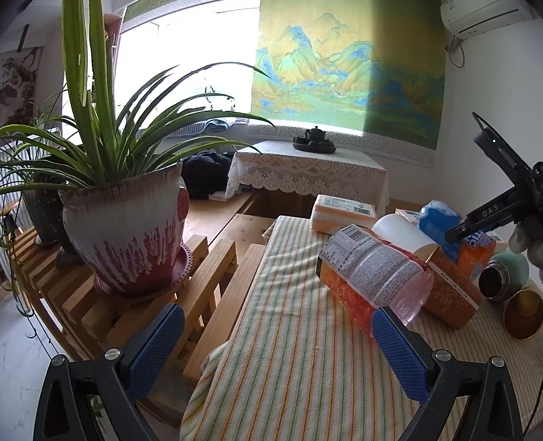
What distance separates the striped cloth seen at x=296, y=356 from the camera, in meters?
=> 0.166 meters
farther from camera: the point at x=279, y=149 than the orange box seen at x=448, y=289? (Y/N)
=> Y
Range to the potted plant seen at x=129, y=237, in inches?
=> 7.0 inches
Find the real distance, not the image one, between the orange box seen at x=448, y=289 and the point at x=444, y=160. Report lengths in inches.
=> 68.5 inches
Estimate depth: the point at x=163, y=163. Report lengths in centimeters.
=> 22.4 centimeters
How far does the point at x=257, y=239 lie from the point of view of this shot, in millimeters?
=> 925 millimeters
